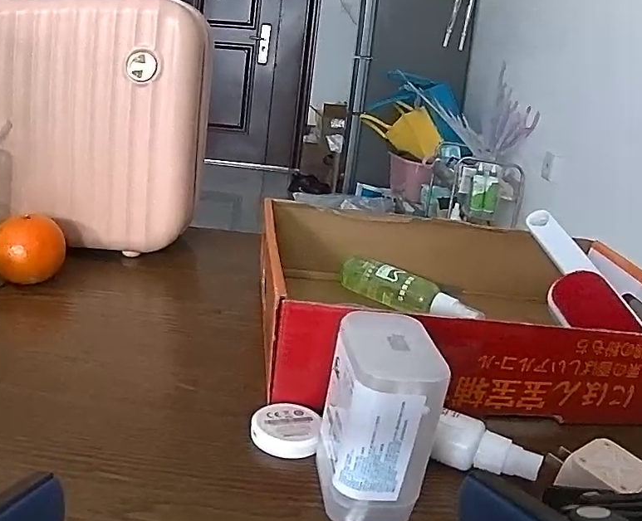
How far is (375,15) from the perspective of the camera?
2942 mm

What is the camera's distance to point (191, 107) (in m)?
0.52

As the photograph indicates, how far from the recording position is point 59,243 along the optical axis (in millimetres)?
479

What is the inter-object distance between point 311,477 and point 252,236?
1.259 ft

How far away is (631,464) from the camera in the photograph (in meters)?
0.29

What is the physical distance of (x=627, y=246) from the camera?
4.581ft

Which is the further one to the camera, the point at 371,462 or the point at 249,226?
the point at 249,226

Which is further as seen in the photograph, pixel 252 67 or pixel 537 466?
pixel 252 67

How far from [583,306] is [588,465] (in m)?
0.20

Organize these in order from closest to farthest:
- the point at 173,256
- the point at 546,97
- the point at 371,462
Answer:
the point at 371,462, the point at 173,256, the point at 546,97

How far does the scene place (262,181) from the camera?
4.47m

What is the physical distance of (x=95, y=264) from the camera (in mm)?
531

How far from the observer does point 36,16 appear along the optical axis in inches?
18.23

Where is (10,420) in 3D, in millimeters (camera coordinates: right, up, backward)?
(-170, -86, -303)

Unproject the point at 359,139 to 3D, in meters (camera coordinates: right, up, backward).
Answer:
(0.199, 0.619, -3.144)

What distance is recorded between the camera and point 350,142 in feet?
10.49

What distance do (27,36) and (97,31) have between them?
64mm

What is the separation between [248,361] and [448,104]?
242.3 cm

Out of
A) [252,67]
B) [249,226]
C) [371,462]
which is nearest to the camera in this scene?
[371,462]

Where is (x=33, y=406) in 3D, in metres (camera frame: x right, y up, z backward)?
(-0.163, -0.081, -0.319)

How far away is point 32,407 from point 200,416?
9.7 cm

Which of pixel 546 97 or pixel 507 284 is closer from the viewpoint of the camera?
pixel 507 284

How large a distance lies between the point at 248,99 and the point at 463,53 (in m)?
2.19
